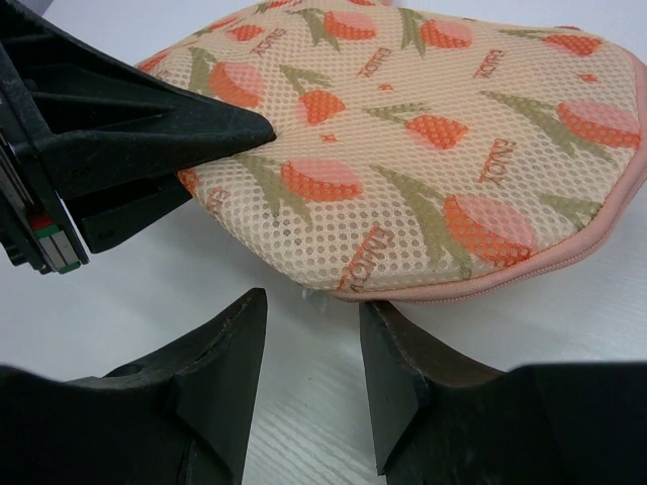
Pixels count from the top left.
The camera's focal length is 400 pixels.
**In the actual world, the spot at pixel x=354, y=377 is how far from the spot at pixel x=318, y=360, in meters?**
approx. 0.021 meters

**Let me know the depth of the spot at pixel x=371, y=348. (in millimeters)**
approx. 101 millimeters

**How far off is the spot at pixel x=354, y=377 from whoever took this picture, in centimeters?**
approx. 19.6 centimeters

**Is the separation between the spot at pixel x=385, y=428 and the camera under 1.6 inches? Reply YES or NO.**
NO

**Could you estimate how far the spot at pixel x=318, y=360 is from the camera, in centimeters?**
approx. 20.5 centimeters

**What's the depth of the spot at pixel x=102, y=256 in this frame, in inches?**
approx. 11.4 inches

